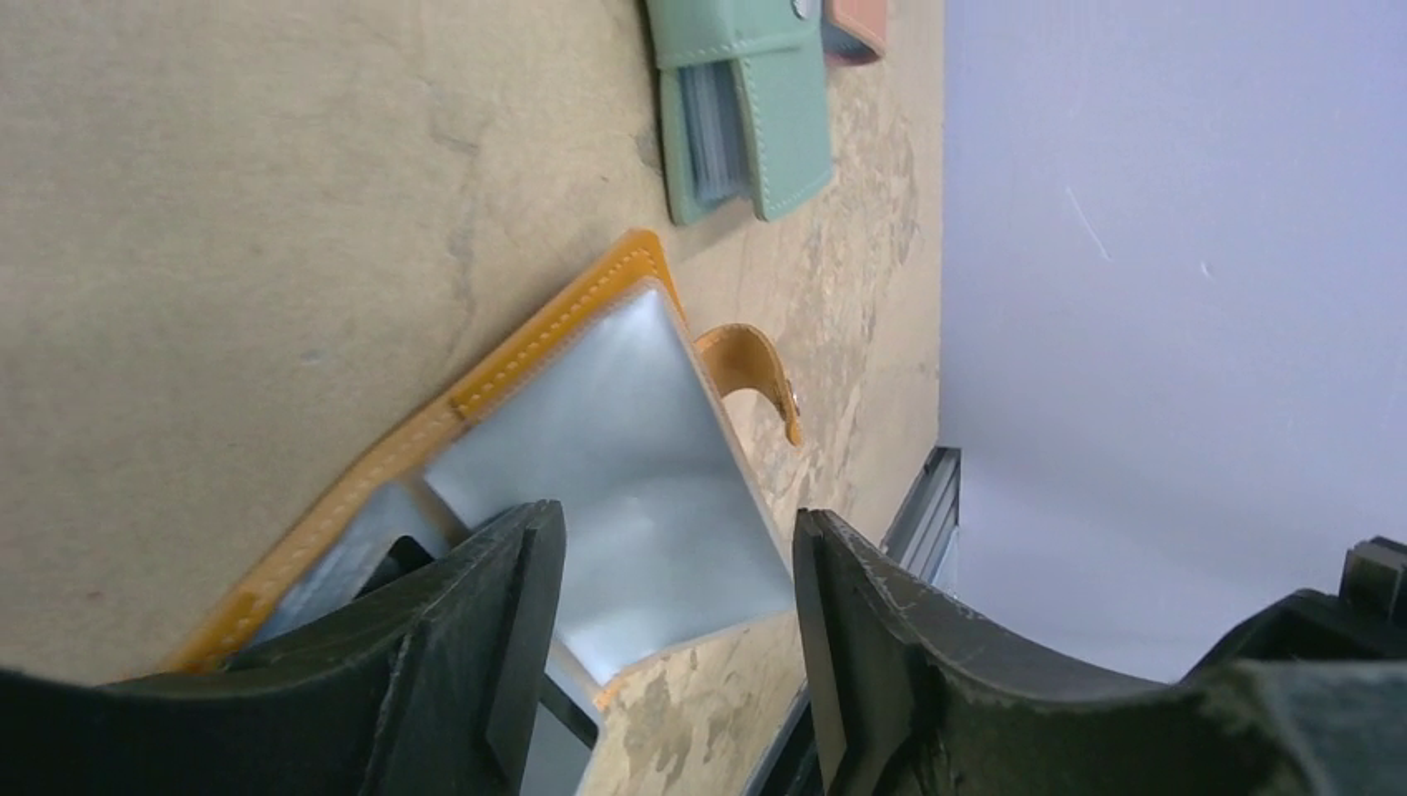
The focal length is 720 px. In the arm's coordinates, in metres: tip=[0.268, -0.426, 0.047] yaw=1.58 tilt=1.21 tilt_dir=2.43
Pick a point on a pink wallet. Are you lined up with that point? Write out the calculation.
Pink wallet: at (851, 32)
Going straight down, the gripper lands at: (597, 508)
Offset right in the image: about 0.113 m
Offset up in the image: about 0.143 m
Image right, in the arm's axes = (cos(yaw), sin(yaw)) = (cos(1.58), sin(1.58)) = (-0.009, 1.000)
Image up, in the arm's axes = (-sin(yaw), cos(yaw)) = (-1.000, -0.009)
Move = offset right * image right + offset up * image up = 0.113 * (-0.009, 1.000) + 0.143 * (-1.000, -0.009) = (-0.144, 0.112) m
Target = tip + move = (0.268, -0.426) + (-0.144, 0.112) = (0.124, -0.314) m
Distance to move = sqrt((-0.144)^2 + 0.112^2) = 0.182 m
Lined up (within 0.02 m)? 0.182 >= 0.02, so no
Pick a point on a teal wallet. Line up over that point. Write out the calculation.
Teal wallet: at (745, 116)
Going straight down, the gripper lands at: (597, 508)
Offset right in the image: about 0.042 m
Offset up in the image: about 0.095 m
Image right, in the arm's axes = (cos(yaw), sin(yaw)) = (cos(1.58), sin(1.58)) = (-0.009, 1.000)
Image up, in the arm's axes = (-sin(yaw), cos(yaw)) = (-1.000, -0.009)
Move = offset right * image right + offset up * image up = 0.042 * (-0.009, 1.000) + 0.095 * (-1.000, -0.009) = (-0.095, 0.041) m
Target = tip + move = (0.268, -0.426) + (-0.095, 0.041) = (0.173, -0.385) m
Distance to move = sqrt((-0.095)^2 + 0.041^2) = 0.103 m
Already lined up (within 0.02 m)? 0.103 >= 0.02, so no
